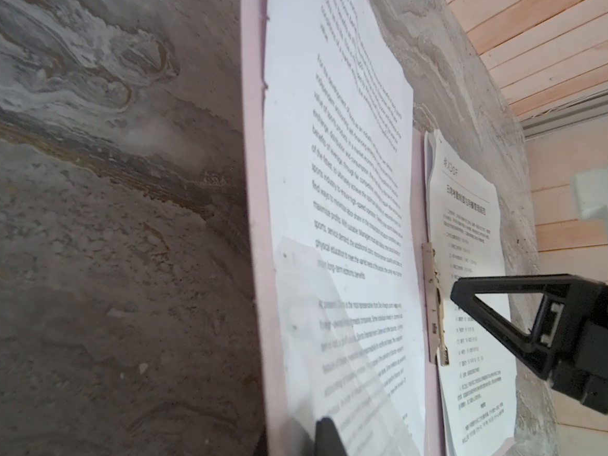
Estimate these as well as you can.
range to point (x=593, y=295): 218 millimeters
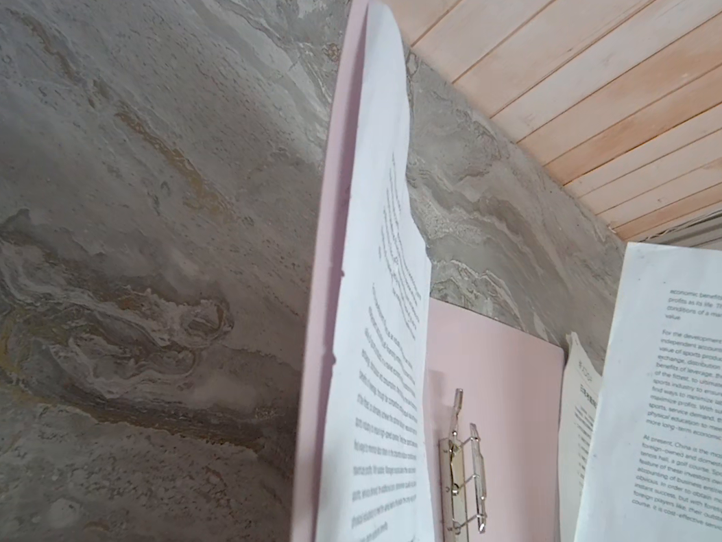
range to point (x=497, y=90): 555 millimeters
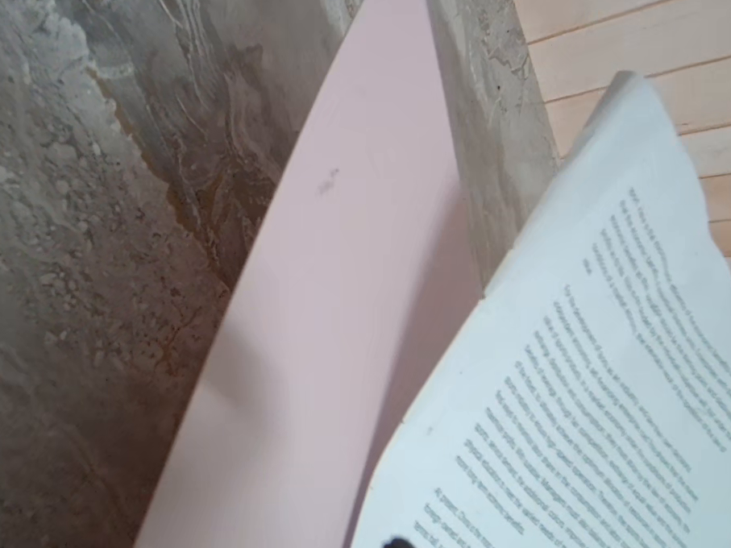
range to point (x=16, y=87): 98 millimeters
